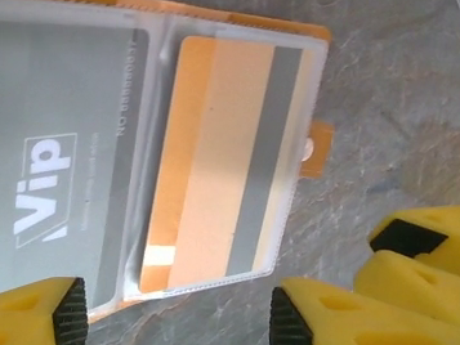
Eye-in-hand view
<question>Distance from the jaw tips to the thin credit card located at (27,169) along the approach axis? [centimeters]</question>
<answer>3.6 cm.</answer>
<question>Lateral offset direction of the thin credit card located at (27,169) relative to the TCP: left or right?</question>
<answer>Looks like left.</answer>
